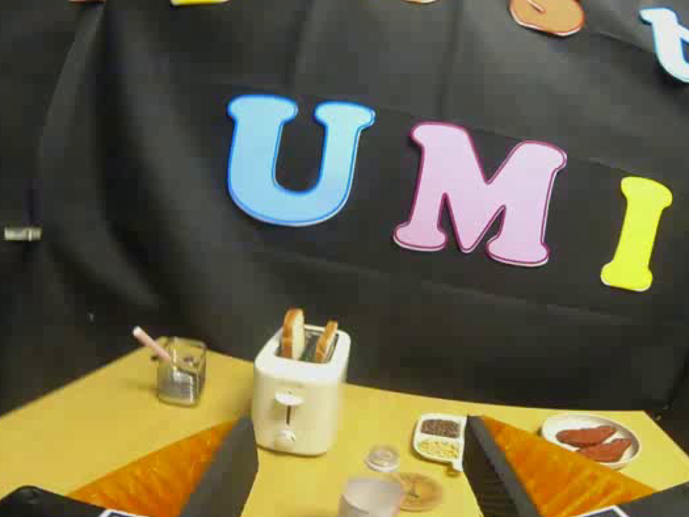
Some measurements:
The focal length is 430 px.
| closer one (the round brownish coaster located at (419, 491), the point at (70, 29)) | round brownish coaster located at (419, 491) |
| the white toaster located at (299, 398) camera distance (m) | 0.512 |
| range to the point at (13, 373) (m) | 0.735 |
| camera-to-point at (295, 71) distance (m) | 0.833 |
